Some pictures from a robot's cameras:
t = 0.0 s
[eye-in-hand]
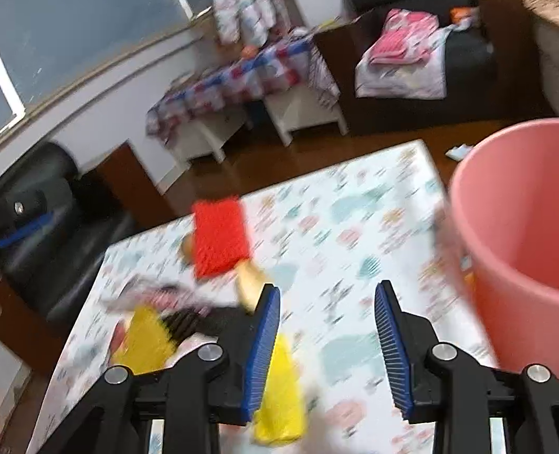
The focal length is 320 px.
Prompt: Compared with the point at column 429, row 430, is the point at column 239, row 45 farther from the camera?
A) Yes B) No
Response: A

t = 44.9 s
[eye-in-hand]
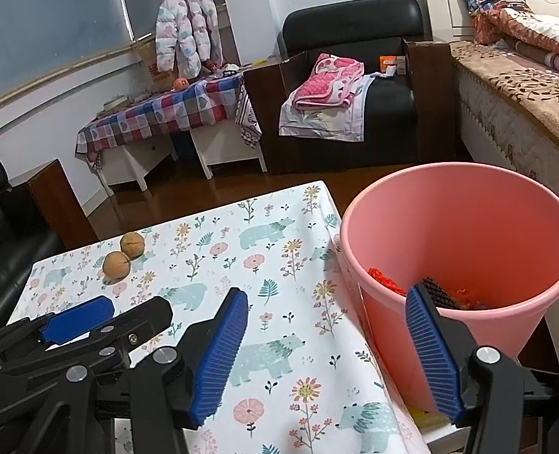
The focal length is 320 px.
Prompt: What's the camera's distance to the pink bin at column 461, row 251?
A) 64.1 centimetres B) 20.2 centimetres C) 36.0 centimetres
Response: C

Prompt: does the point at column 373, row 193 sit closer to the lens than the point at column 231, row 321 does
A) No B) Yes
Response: A

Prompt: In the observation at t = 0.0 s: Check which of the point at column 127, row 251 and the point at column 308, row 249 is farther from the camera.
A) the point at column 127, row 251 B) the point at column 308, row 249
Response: A

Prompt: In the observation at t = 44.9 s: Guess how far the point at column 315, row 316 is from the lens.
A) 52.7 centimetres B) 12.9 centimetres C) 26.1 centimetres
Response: C

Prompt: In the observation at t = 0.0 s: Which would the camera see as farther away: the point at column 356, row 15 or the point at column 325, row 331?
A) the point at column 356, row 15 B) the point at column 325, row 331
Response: A

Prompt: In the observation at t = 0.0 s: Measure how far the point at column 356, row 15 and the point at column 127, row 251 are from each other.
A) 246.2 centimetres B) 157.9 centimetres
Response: B

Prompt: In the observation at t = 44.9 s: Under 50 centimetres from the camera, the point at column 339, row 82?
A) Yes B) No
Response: B

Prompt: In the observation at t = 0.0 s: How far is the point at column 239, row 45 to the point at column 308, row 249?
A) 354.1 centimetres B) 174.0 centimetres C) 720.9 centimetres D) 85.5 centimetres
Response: B

